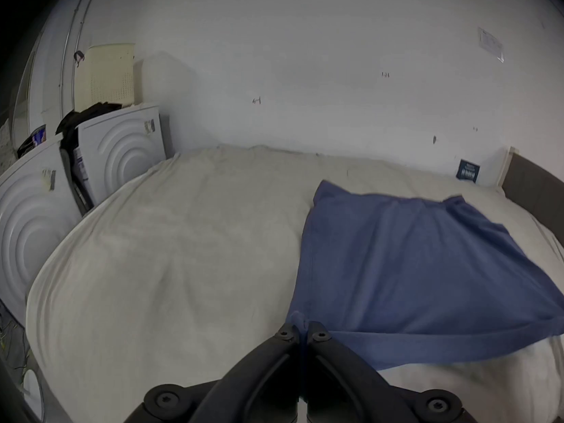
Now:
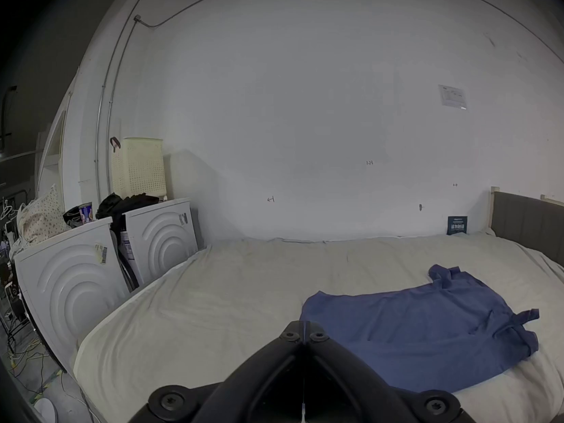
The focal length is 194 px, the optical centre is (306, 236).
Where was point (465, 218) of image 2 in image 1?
[477, 168]
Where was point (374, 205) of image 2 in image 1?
[381, 123]
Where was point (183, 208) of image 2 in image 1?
[150, 114]
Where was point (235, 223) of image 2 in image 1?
[211, 130]
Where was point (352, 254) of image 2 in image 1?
[353, 170]
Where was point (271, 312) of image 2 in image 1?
[239, 232]
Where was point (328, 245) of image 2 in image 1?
[323, 158]
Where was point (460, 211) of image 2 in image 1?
[474, 159]
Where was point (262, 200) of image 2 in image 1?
[246, 102]
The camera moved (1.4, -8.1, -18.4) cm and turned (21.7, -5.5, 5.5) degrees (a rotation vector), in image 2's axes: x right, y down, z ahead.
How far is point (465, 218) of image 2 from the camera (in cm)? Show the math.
Same point in image 1: (477, 168)
Lens distortion: too large to triangulate
Estimated depth: about 106.5 cm
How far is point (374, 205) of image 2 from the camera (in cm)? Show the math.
Same point in image 1: (381, 123)
Lens distortion: too large to triangulate
Estimated depth: about 115.0 cm
